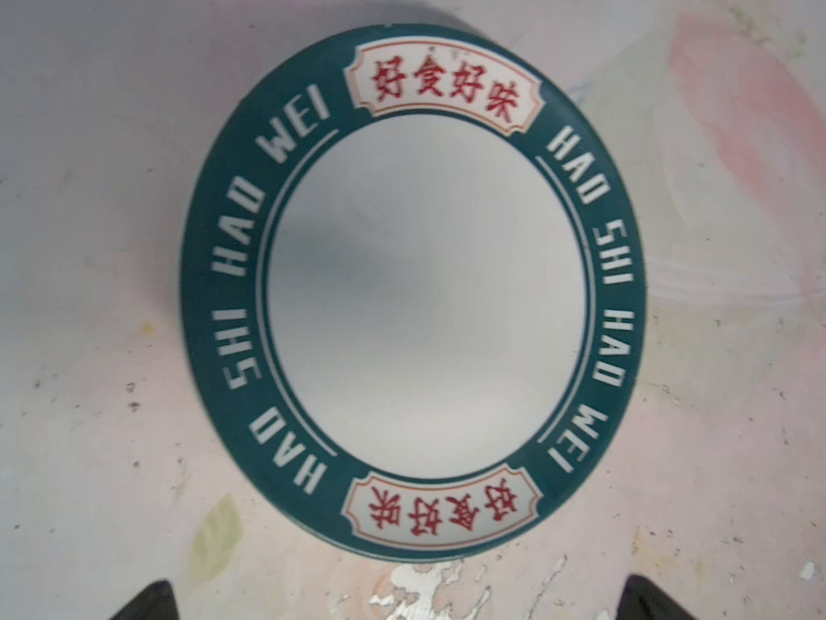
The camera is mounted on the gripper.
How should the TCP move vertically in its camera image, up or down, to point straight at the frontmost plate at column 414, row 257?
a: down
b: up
b
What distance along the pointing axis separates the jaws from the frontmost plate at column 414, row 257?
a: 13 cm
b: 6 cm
a
